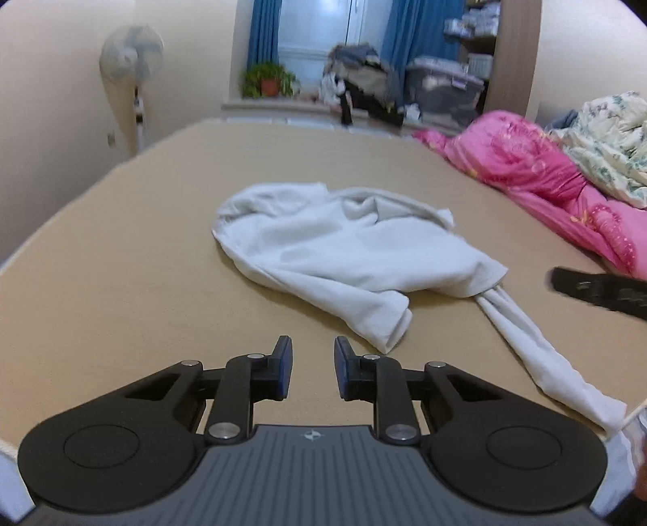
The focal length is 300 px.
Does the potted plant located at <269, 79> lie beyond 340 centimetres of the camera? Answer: no
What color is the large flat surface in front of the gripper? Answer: Tan or beige
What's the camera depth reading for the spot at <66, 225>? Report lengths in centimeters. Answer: 59.4 centimetres
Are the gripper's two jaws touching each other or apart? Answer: The two jaws are apart, with a gap between them.
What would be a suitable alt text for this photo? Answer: A black two-jaw gripper faces a crumpled white garment on a tan surface in a room with a fan and blue curtains.
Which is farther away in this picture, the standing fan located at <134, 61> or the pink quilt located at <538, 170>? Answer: the standing fan
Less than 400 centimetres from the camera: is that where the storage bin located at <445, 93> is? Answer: yes
